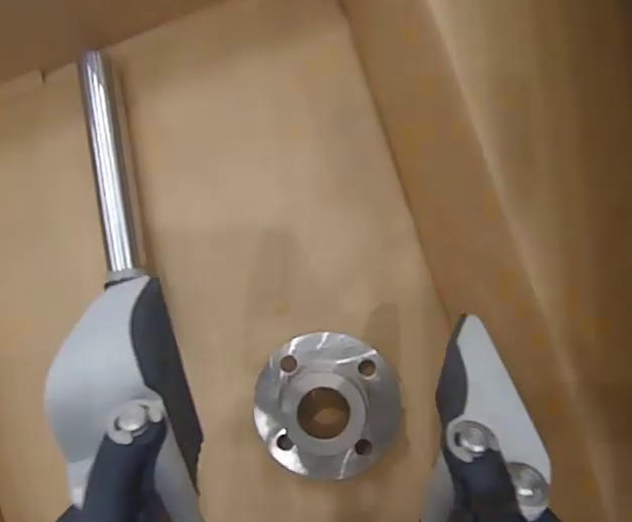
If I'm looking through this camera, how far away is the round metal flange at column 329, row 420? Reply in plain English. Looking through the camera, the round metal flange at column 329, row 420 is about 7.0 inches away.
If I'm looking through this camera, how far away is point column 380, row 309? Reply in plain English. Looking through the camera, point column 380, row 309 is about 7.4 inches away.
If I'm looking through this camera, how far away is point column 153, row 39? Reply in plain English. Looking through the camera, point column 153, row 39 is about 7.7 inches away.
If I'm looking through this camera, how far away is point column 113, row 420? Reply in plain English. Looking through the camera, point column 113, row 420 is about 3.3 inches away.
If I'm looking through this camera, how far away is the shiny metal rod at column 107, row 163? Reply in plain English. Looking through the camera, the shiny metal rod at column 107, row 163 is about 7.1 inches away.
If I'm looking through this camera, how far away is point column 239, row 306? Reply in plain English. Looking through the camera, point column 239, row 306 is about 7.4 inches away.
